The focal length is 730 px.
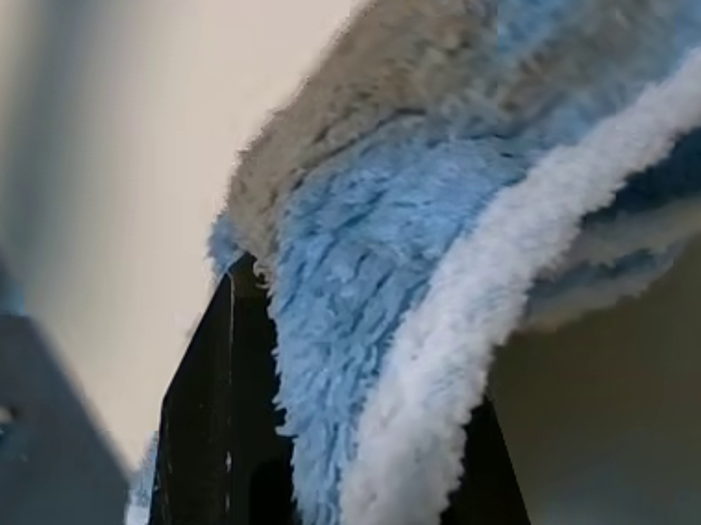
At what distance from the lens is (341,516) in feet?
0.25

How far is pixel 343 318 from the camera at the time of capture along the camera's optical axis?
83 mm

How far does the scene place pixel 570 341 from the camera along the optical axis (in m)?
0.17

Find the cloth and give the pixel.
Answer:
(557,58)

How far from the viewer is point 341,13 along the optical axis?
0.20 metres

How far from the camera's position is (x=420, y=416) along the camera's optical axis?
0.07m

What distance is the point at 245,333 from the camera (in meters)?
0.09

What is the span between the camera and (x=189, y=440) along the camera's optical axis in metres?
0.09

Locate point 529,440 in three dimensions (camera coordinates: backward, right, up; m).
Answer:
(-0.177, 0.041, -0.041)

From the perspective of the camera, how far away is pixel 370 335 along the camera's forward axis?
81mm
